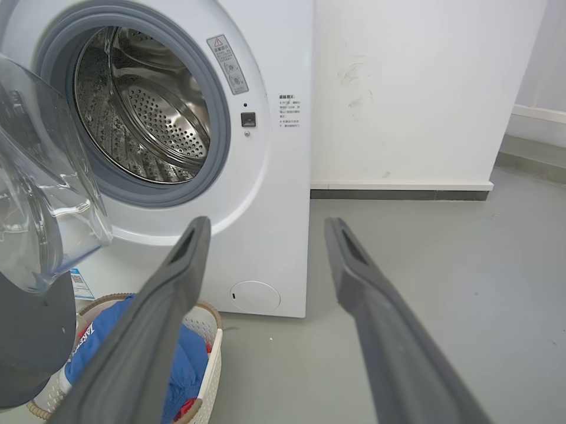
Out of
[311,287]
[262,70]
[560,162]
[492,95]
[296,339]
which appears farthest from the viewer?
[560,162]

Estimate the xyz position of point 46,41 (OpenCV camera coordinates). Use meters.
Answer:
(-0.362, -0.263, 0.405)

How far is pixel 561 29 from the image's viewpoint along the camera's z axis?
1246 millimetres

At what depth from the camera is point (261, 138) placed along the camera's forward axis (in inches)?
18.10

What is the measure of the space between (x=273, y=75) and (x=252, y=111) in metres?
0.067

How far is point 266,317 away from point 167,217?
348 mm

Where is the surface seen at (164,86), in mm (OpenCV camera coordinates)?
(-335, -353, 789)

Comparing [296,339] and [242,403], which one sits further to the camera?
[296,339]

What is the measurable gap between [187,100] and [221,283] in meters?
0.524

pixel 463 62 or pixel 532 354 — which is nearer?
pixel 532 354

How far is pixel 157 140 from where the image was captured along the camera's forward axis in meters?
0.876

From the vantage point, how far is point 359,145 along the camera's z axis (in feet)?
3.476

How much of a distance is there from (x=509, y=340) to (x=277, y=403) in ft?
1.748

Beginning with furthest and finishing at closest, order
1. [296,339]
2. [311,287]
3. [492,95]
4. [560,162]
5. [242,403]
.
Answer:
1. [560,162]
2. [492,95]
3. [311,287]
4. [296,339]
5. [242,403]

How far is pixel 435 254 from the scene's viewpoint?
91.1 cm

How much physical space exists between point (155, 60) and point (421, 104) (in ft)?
2.734

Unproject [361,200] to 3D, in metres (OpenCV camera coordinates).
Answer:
(0.307, -0.047, 1.182)

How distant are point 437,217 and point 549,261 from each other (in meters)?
0.329

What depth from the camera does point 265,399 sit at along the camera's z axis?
56.0 centimetres

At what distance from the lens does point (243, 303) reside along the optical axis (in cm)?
66.6

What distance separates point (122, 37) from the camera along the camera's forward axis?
0.722m

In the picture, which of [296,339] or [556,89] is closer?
[296,339]

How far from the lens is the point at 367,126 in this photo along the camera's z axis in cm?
102.2
